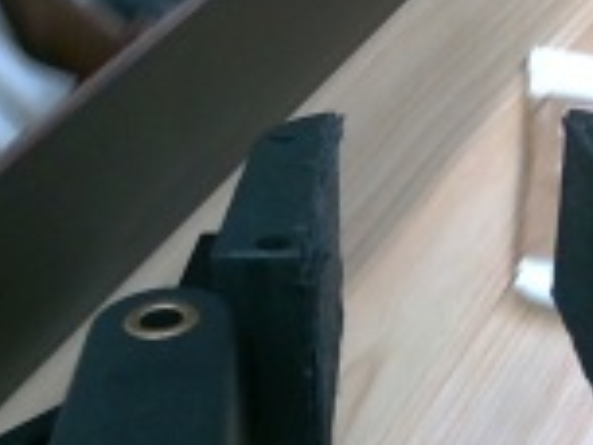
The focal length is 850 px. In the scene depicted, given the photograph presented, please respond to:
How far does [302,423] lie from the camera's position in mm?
83

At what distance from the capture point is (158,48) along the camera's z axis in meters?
0.122

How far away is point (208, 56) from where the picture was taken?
13.7cm

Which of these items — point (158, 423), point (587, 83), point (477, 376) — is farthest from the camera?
point (587, 83)

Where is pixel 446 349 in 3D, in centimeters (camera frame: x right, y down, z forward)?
(3.0, 2.5, 16.8)

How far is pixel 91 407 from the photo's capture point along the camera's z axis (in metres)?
0.066

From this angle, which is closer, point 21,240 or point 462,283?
point 21,240

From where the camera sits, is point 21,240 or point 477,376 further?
point 477,376

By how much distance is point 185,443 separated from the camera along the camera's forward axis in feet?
0.204

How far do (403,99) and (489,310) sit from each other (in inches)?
2.12

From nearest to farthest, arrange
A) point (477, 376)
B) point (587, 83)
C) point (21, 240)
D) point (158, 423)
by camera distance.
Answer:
point (158, 423)
point (21, 240)
point (477, 376)
point (587, 83)

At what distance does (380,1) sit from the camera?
0.191 meters

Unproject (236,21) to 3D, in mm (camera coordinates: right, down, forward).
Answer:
(-9, -32, 137)

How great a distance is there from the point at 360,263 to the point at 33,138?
81 mm

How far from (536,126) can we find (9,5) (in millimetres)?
115

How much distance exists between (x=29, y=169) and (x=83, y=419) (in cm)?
5.7

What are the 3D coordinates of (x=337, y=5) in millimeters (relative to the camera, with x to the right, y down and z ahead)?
(9, -44, 170)

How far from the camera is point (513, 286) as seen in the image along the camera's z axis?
17.5 cm

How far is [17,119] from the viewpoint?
12.5 cm

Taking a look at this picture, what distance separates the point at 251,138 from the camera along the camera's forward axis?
0.582ft

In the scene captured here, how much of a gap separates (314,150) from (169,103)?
42 mm

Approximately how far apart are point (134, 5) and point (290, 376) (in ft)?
0.249
